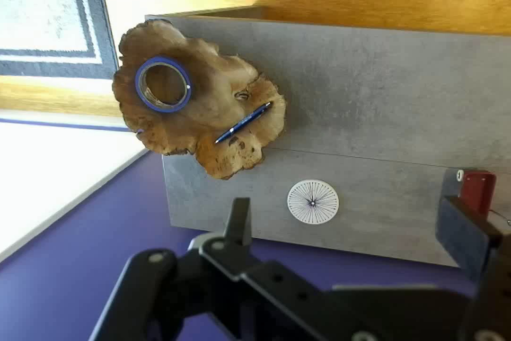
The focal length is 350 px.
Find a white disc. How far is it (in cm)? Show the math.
Pixel: (312, 199)
Edge pixels: (287, 201), (339, 201)
Apparent size = 339 - 287 = 52 px
Physical size ~ 10.5 cm
Depth = focal length * physical size / apparent size = 350 * 10.5 / 52 = 70.7 cm
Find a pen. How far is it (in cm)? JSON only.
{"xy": [259, 110], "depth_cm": 60.4}
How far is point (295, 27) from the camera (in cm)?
57.1
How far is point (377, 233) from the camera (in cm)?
71.5
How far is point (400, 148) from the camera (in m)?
0.62
